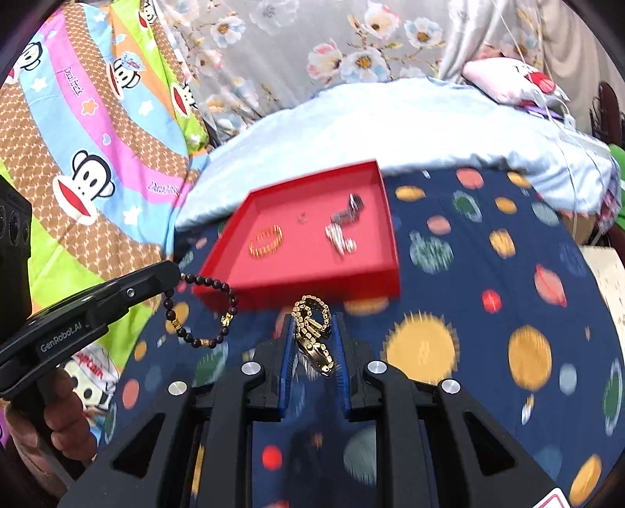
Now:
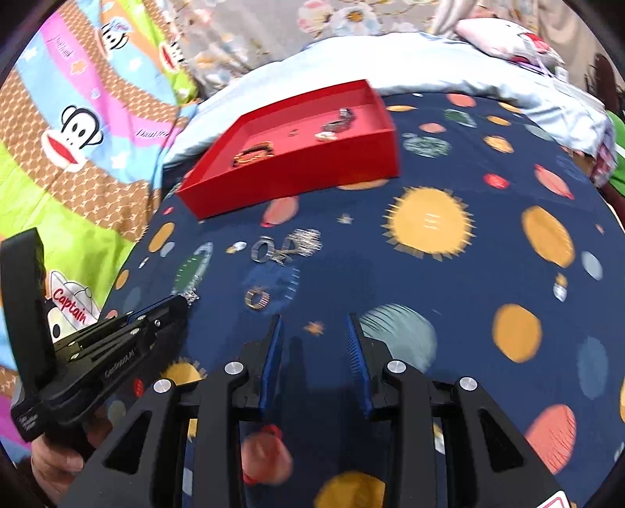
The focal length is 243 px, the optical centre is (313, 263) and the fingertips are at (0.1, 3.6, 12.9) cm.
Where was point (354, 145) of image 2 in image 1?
[360, 277]
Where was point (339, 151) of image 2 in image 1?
[346, 280]
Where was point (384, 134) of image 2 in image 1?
[388, 271]
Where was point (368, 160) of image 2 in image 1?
[372, 287]
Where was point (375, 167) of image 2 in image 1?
[379, 289]
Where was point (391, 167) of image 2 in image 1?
[394, 290]
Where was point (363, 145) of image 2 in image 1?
[369, 276]
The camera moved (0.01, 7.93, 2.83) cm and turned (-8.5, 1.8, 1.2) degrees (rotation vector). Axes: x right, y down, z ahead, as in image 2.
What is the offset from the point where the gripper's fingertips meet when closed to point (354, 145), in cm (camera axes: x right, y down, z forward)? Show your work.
In image 1: (360, 277)
Lens distortion: too large to triangulate
Estimated depth ≈ 18.6 cm
Right of the camera ≈ 3.4 cm
Down from the camera ≈ -9.9 cm
From the fingertips = (right, down, depth) − fingertips = (3.4, -9.9, 18.6) − (0.1, 3.6, 12.9) = (3.3, -13.5, 5.7) cm
Between the fingers? no
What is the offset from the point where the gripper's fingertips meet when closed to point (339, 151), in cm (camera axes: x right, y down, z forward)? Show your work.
In image 1: (346, 280)
Lens distortion: too large to triangulate
Estimated depth ≈ 19.3 cm
Right of the camera ≈ 2.2 cm
Down from the camera ≈ -9.7 cm
From the fingertips = (right, down, depth) − fingertips = (2.2, -9.7, 19.3) − (0.1, 3.6, 12.9) = (2.1, -13.3, 6.4) cm
Between the fingers? no
